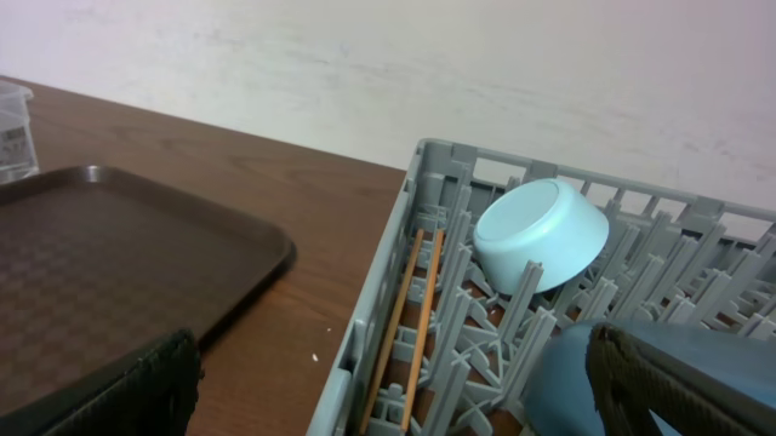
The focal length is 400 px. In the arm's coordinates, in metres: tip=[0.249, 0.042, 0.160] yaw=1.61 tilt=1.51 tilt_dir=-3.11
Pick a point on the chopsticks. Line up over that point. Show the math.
Chopsticks: pixel (422, 326)
Spot straight below the gripper: below the picture
Gap right in the picture ≈ 0.047 m
Gap up in the picture ≈ 0.164 m
Picture right, in the arm's axes = (cos(yaw), sin(yaw)) = (cos(1.61), sin(1.61)) = (-0.039, 0.999)
Picture up, in the arm's axes = (-sin(yaw), cos(yaw)) = (-0.999, -0.039)
Move = gap right × picture right + gap up × picture up = 0.047 × (-0.039, 0.999) + 0.164 × (-0.999, -0.039) = (-0.166, 0.041) m
Goal = tip + move = (0.249, 0.042) + (-0.166, 0.041) = (0.083, 0.083) m
Distance to move = √((-0.166)² + 0.041²) = 0.171 m
Lined up before the move (within 0.02 m)? 0.171 ≥ 0.02, so no
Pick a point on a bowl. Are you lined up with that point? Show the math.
Bowl: pixel (541, 234)
Spot straight below the gripper: below the picture
Gap right in the picture ≈ 0.131 m
Gap up in the picture ≈ 0.197 m
Picture right, in the arm's axes = (cos(yaw), sin(yaw)) = (cos(1.61), sin(1.61)) = (-0.039, 0.999)
Picture up, in the arm's axes = (-sin(yaw), cos(yaw)) = (-0.999, -0.039)
Move = gap right × picture right + gap up × picture up = 0.131 × (-0.039, 0.999) + 0.197 × (-0.999, -0.039) = (-0.202, 0.123) m
Goal = tip + move = (0.249, 0.042) + (-0.202, 0.123) = (0.047, 0.165) m
Distance to move = √((-0.202)² + 0.123²) = 0.237 m
Lined up (within 0.02 m)? 0.237 ≥ 0.02, so no
